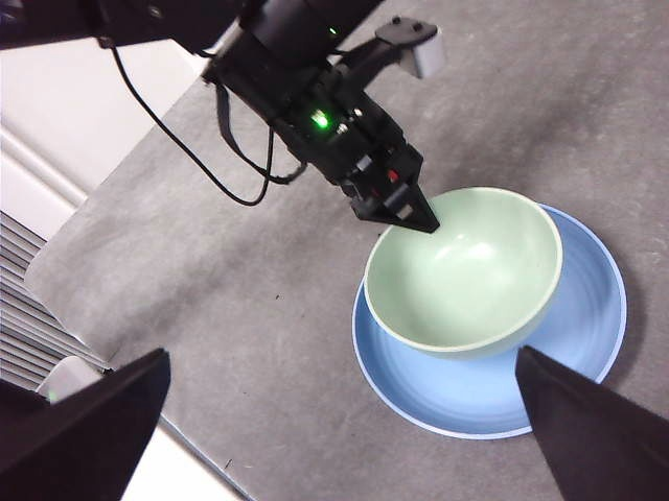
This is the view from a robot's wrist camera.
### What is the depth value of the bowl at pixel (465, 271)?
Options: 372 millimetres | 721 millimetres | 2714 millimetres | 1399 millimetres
372 millimetres

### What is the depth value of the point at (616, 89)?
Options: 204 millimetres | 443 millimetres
443 millimetres

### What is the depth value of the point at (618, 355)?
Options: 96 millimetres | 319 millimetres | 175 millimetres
319 millimetres

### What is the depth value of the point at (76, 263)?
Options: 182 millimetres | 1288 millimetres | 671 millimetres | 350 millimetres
671 millimetres

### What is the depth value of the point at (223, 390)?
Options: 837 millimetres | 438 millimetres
438 millimetres

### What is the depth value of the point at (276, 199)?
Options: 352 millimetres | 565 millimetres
565 millimetres

